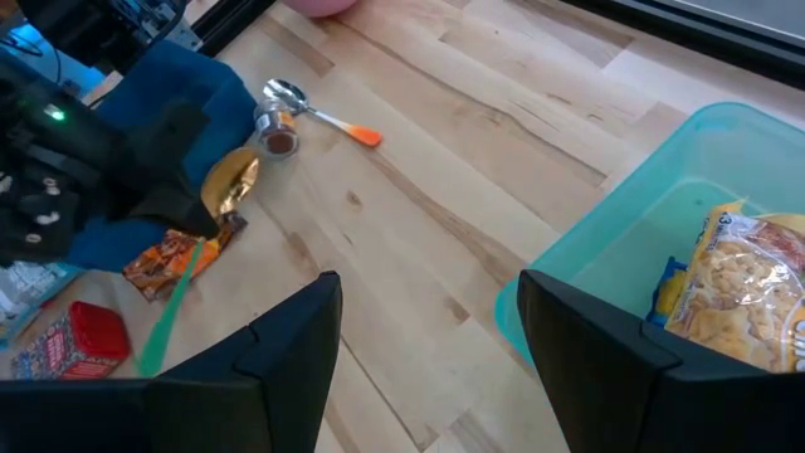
Left or right of the claw is the orange-handled spoon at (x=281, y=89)? Left!
In this image, is the mint-green plastic tray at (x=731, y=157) less than 14 centimeters from the tips of the fingers? no
Looking down the gripper's axis, how far ahead of the tips is the orange-handled spoon? Use centimetres. It's 37.8 centimeters.
Up or down from the gripper's aim in the wrist cam: how far to the yellow chicken ramen pack? Use centimetres. About 4.4 centimeters down.
The yellow chicken ramen pack: still ahead of the fingertips after they advance 13 centimeters in the direction they face? no
I need to line up with the yellow chicken ramen pack. How far sideways? Use centimetres. It's 14.0 centimeters to the right.
